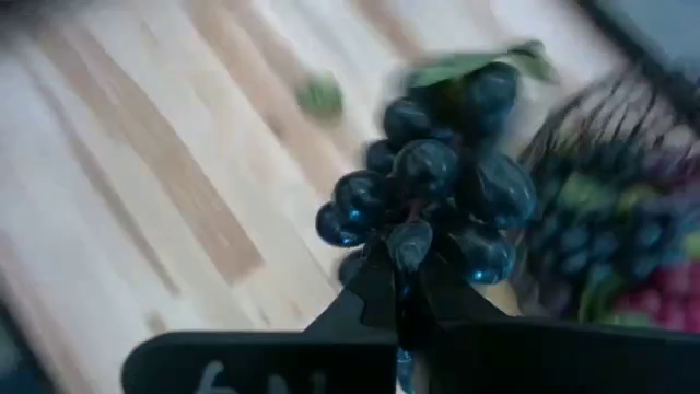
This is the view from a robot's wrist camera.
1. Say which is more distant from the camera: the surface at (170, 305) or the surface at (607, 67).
the surface at (607, 67)
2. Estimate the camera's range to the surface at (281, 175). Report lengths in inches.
15.3 inches
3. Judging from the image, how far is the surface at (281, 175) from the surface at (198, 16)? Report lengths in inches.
8.6 inches
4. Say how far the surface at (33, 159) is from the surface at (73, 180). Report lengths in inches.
2.0 inches
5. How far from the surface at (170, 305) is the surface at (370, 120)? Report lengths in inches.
11.4 inches
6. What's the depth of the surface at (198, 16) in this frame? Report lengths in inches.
16.3 inches
